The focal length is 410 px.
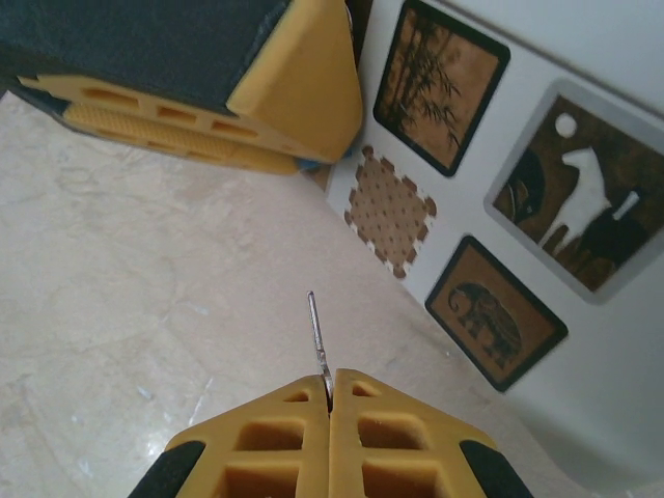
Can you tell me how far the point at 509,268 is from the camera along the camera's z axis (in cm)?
8.6

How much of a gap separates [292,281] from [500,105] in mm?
150

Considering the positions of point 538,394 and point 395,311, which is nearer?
point 538,394

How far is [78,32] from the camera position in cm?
6.2

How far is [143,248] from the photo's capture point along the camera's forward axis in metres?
0.24

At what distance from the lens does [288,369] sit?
18.9 centimetres

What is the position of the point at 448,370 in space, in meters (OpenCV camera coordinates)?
(0.051, 0.054, 0.175)

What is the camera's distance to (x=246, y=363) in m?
0.20

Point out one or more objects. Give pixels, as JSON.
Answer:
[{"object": "key", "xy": [315, 334]}]

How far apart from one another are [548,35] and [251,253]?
17.9 centimetres

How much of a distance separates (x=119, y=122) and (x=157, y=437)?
14.9cm

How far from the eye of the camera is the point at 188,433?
67 millimetres

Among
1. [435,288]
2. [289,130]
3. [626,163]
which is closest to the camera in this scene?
[626,163]

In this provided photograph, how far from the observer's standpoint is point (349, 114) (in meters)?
0.10

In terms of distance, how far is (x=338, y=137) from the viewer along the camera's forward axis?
10.2 centimetres

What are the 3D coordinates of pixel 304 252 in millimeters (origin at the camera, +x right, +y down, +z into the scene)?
(-13, 3, 218)

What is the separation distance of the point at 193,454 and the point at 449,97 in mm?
82
